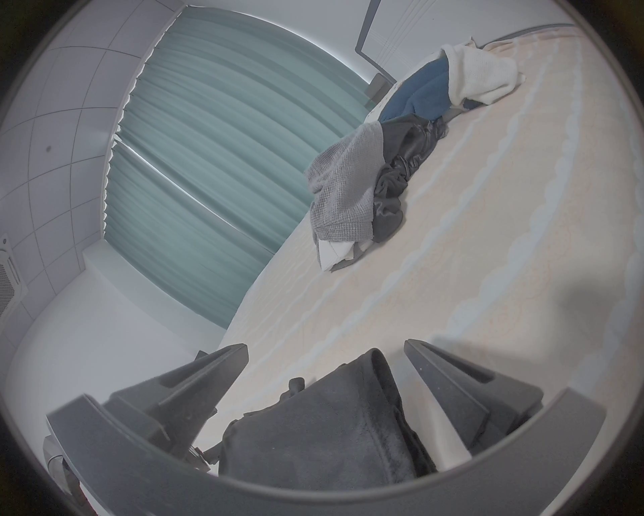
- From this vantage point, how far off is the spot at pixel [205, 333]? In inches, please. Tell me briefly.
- In this image, the depth of the spot at pixel [205, 333] is roughly 82.7 inches.
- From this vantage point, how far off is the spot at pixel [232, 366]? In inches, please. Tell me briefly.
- In this image, the depth of the spot at pixel [232, 366] is roughly 2.9 inches.
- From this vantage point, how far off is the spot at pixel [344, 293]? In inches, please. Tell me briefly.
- In this image, the depth of the spot at pixel [344, 293] is roughly 8.6 inches.
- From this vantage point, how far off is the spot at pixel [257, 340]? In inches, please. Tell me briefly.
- In this image, the depth of the spot at pixel [257, 340] is roughly 15.9 inches.
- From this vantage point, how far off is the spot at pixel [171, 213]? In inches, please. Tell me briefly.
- In this image, the depth of the spot at pixel [171, 213] is roughly 57.8 inches.
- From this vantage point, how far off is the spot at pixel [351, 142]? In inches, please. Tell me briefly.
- In this image, the depth of the spot at pixel [351, 142] is roughly 8.4 inches.
